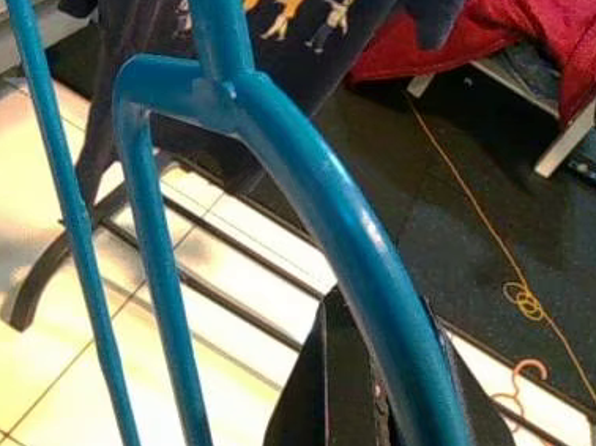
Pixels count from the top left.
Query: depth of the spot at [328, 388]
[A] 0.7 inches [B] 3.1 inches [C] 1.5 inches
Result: B
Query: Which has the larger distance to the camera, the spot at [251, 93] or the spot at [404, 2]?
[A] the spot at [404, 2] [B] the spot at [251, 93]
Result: A
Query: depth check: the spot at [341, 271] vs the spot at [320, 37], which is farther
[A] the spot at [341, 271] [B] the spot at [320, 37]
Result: B
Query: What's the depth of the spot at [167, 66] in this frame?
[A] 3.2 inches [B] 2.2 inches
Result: A
